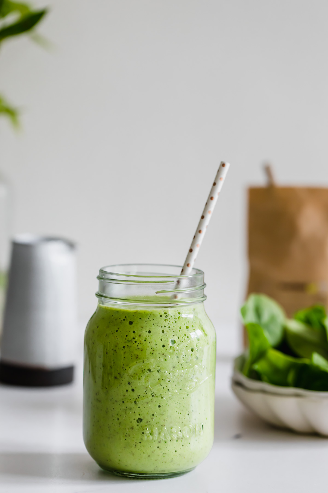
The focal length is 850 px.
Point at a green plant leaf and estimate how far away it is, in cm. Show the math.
Pixel: (265, 316)
Edge pixels: (248, 297), (282, 337)
Apparent size = √((282 - 248)² + (337 - 297)²) = 52 px
Real size ≈ 4.2 cm
Depth = focal length × real size / apparent size = 850 × 4.2 / 52 = 68.7 cm
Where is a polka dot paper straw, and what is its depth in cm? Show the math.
Pixel: (205, 218)
Edge pixels: (185, 275), (225, 162)
Apparent size = √((225 - 185)² + (275 - 162)²) = 120 px
Real size ≈ 7.5 cm
Depth = focal length × real size / apparent size = 850 × 7.5 / 120 = 53.1 cm
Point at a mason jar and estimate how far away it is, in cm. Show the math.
Pixel: (149, 372)
Edge pixels: (148, 477), (149, 266)
Apparent size = √((149 - 148)² + (477 - 266)²) = 211 px
Real size ≈ 12.9 cm
Depth = focal length × real size / apparent size = 850 × 12.9 / 211 = 52.0 cm
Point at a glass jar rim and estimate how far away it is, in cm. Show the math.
Pixel: (150, 284)
Edge pixels: (99, 282), (205, 286)
Apparent size = √((205 - 99)² + (286 - 282)²) = 106 px
Real size ≈ 6.6 cm
Depth = focal length × real size / apparent size = 850 × 6.6 / 106 = 52.9 cm
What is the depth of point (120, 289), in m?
0.53
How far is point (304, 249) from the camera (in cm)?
85.3
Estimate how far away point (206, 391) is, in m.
0.53
